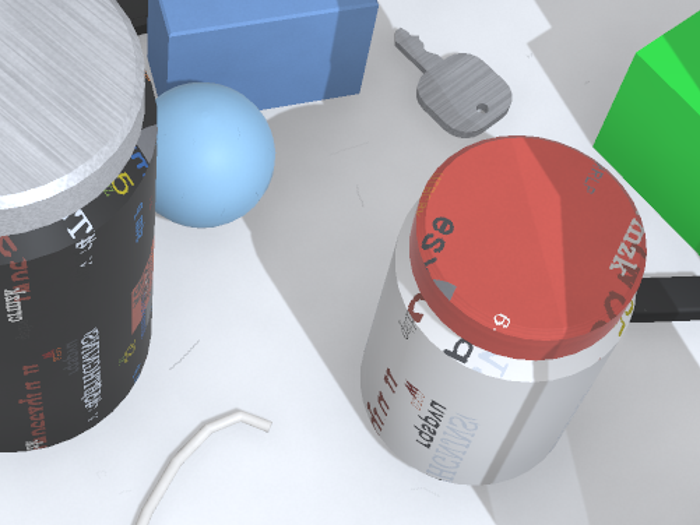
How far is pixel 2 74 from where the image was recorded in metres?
0.34

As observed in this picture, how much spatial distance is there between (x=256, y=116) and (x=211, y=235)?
4.2 centimetres

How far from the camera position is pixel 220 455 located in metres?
0.45

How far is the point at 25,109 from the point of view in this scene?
13.37 inches

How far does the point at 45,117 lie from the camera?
0.34 m

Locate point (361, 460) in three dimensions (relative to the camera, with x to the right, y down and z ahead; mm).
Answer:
(3, 56, 453)

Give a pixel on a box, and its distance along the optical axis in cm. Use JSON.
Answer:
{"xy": [264, 21], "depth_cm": 46.3}

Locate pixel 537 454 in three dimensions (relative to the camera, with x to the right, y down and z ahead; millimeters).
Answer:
(51, 53, 439)

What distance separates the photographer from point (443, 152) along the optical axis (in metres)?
0.51

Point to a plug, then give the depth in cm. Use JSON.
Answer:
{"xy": [681, 299], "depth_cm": 48.1}

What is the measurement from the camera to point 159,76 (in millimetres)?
489

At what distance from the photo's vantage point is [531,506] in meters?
0.45

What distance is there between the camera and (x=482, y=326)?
372 mm
